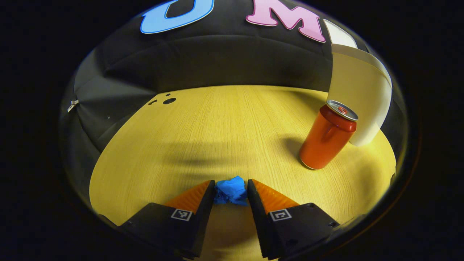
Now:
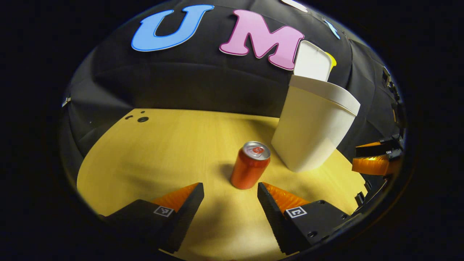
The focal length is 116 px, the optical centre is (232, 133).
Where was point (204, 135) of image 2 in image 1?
[249, 108]
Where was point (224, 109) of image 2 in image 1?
[262, 82]
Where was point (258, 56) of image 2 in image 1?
[288, 27]
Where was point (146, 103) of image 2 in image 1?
[171, 86]
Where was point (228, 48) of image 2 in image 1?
[255, 19]
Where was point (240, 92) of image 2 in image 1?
[278, 63]
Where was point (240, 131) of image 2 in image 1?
[287, 102]
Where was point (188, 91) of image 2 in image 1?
[219, 64]
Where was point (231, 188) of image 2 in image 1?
[302, 168]
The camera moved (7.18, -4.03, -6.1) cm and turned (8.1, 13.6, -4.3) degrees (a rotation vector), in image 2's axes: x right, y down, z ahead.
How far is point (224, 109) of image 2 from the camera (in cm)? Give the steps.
Same point in image 1: (262, 82)
Lens distortion: too large to triangulate
Depth ~ 54.3 cm
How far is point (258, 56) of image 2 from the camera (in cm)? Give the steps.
Same point in image 1: (288, 27)
Lens distortion: too large to triangulate
Depth ~ 36.0 cm
